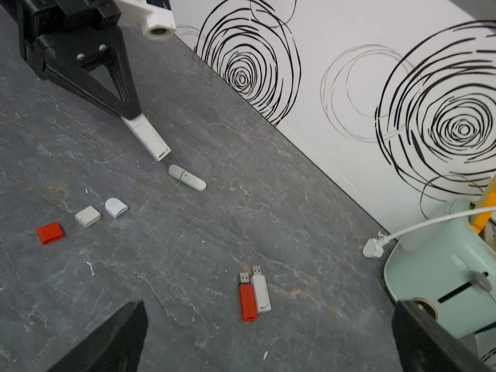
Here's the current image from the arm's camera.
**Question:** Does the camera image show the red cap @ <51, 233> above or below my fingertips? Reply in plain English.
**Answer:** In the camera image, the red cap @ <51, 233> is above the fingertips.

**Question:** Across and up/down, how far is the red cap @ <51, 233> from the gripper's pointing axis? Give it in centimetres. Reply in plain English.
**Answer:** To center the red cap @ <51, 233> on the tool axis, the gripper moves 22.1 centimeters left and 8.4 centimeters down.

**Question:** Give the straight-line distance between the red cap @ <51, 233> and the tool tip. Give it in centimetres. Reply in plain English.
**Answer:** The gap from the gripper tips to the red cap @ <51, 233> is around 27.4 centimeters.

